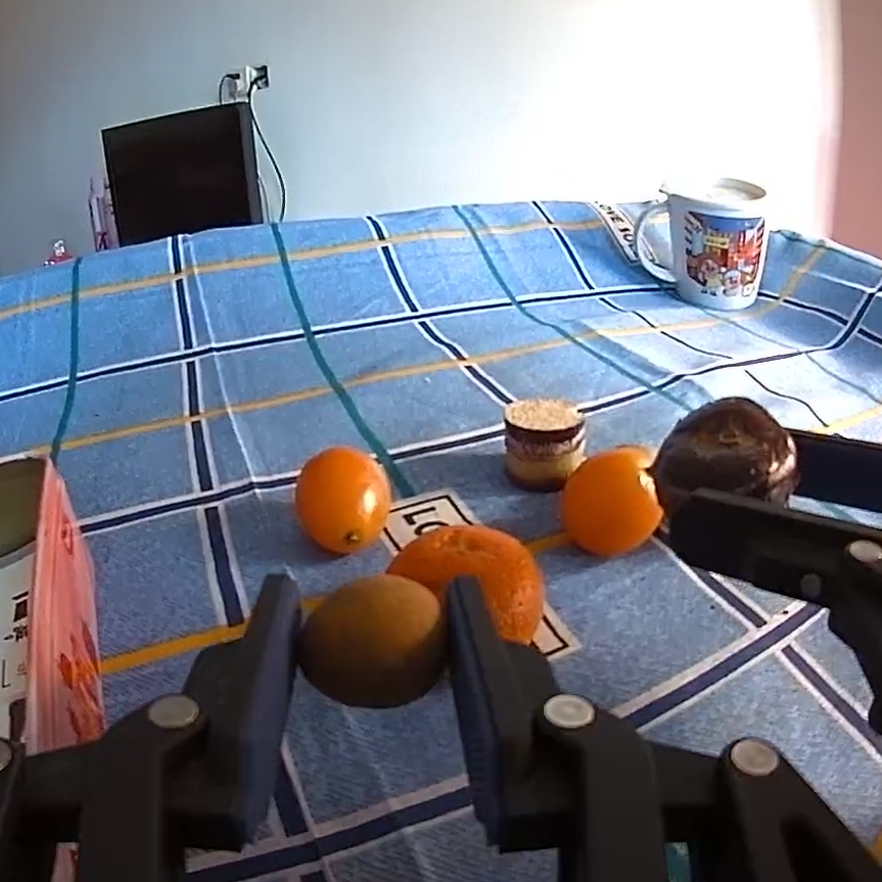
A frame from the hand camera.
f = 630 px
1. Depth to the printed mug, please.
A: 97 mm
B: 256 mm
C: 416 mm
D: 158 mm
C: 416 mm
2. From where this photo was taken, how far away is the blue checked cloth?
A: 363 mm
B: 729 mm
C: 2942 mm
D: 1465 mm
A: 363 mm
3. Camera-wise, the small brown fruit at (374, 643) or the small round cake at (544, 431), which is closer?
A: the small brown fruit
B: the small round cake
A: the small brown fruit
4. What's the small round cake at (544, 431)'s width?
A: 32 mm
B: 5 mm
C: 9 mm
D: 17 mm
A: 32 mm
